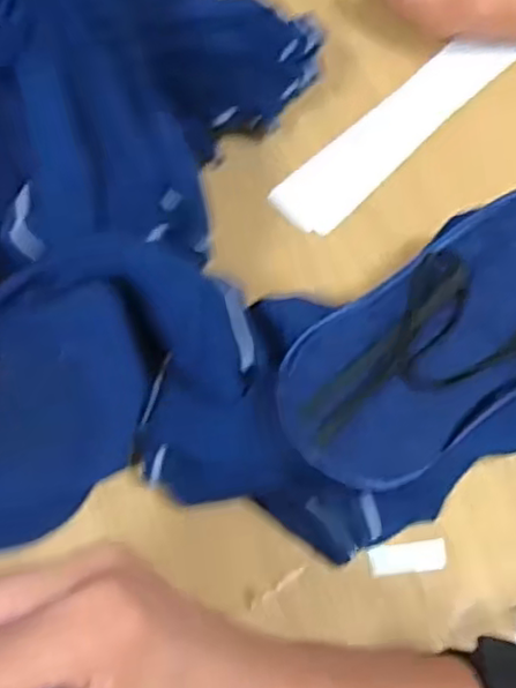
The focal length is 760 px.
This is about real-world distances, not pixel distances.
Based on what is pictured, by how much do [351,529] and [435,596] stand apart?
0.163ft

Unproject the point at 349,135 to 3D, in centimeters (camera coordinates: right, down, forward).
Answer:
(5.4, -12.0, 45.6)

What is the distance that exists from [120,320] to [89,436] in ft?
0.19

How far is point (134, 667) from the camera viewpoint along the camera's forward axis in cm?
20.8

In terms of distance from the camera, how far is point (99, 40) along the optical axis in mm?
336

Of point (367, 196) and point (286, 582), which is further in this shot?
point (367, 196)

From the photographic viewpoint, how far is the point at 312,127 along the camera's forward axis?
460 mm

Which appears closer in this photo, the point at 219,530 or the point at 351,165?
the point at 219,530

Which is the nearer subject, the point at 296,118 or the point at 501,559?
the point at 501,559

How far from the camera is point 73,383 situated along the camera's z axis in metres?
0.36

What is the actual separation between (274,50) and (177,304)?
0.17 meters

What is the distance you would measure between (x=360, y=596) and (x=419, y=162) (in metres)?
0.25

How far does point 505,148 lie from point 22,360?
0.30 meters

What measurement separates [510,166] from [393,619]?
0.28m

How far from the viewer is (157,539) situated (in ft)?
1.13

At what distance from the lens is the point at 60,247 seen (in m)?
0.35

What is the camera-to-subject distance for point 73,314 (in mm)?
354

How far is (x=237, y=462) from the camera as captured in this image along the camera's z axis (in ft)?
1.16

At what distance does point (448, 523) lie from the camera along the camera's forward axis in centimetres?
34.8

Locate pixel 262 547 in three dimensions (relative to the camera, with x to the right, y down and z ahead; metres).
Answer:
(0.002, 0.095, 0.343)

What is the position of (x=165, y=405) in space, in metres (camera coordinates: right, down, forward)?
(-0.043, 0.030, 0.355)
